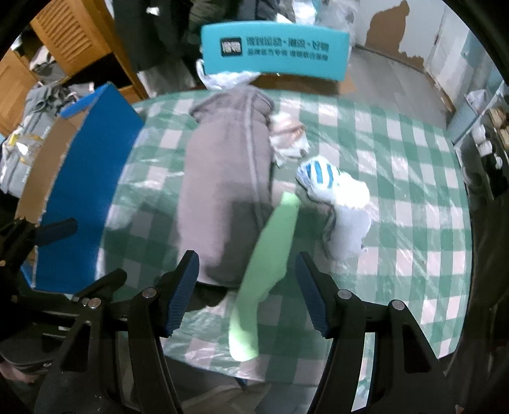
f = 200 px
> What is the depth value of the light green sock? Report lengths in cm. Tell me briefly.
Close to 17.7 centimeters.
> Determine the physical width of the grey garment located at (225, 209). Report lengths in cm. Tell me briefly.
Around 8.9 centimeters, I'd say.
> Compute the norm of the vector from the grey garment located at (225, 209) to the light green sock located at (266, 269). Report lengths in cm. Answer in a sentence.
The distance is about 6.9 centimeters.
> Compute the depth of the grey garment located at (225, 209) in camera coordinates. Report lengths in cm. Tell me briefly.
About 18.2 centimeters.
